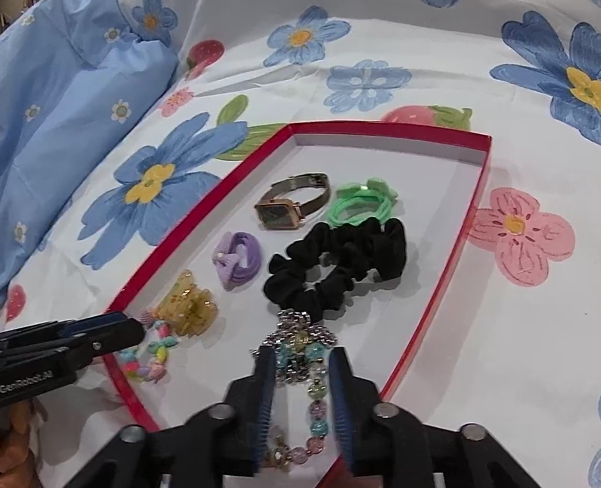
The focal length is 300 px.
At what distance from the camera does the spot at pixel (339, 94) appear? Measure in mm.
Somewhere near 346 mm.
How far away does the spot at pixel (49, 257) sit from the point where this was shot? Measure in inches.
13.9 in or so.
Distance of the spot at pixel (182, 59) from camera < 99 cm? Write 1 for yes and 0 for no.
1
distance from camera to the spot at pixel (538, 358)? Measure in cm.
Close to 10.6 cm.
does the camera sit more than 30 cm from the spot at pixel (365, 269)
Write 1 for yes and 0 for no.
0
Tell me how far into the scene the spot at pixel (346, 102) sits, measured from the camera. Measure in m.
I'd say 0.335 m.
